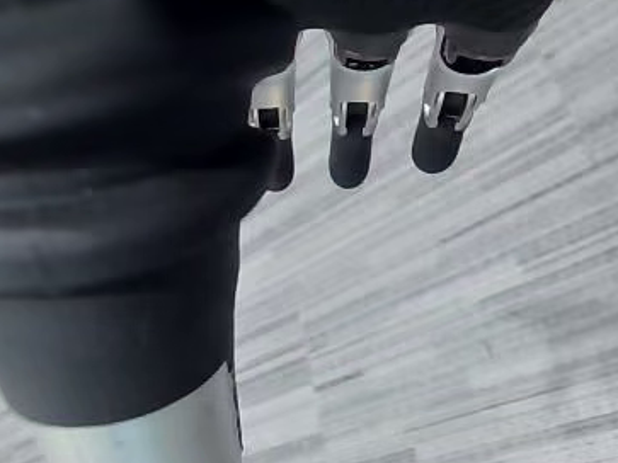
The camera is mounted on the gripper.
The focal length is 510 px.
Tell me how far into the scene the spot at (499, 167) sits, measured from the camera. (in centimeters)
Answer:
75.5 centimeters.
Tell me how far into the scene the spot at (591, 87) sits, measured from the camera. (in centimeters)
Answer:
70.8 centimeters.
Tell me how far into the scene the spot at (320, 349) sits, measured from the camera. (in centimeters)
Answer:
86.2 centimeters.
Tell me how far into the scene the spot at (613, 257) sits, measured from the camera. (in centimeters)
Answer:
63.0 centimeters.
